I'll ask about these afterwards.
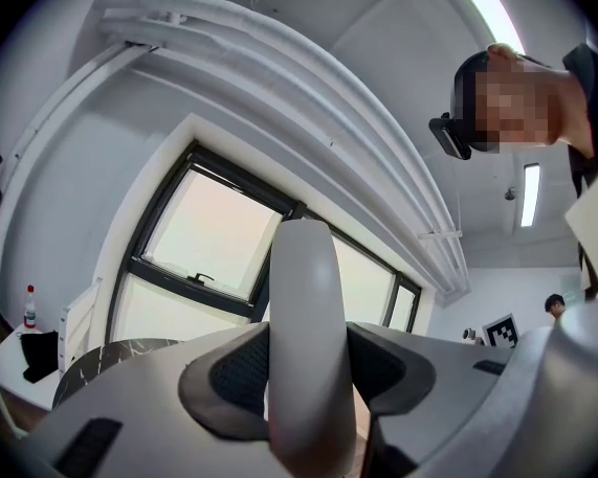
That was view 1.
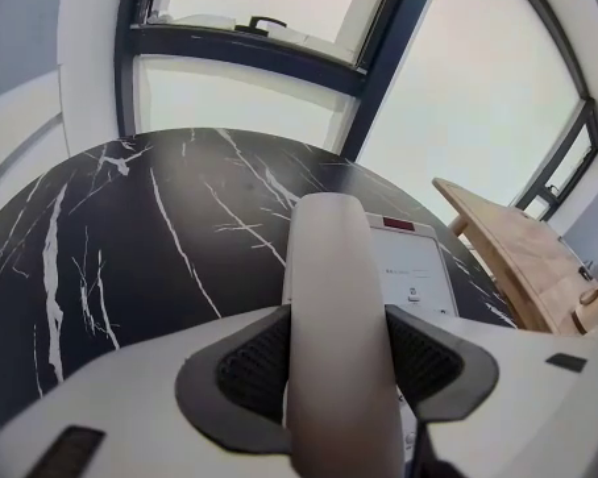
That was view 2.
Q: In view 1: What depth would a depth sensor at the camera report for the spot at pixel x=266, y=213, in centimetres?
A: 119.9 cm
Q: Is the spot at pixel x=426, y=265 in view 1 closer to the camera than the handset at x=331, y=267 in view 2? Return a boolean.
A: false
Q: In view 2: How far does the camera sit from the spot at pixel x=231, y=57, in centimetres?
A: 48.5 cm
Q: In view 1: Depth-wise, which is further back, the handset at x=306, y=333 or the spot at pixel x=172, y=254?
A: the spot at pixel x=172, y=254
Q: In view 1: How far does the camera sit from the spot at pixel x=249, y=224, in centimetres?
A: 113.6 cm
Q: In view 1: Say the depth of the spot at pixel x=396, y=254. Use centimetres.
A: 139.8 cm
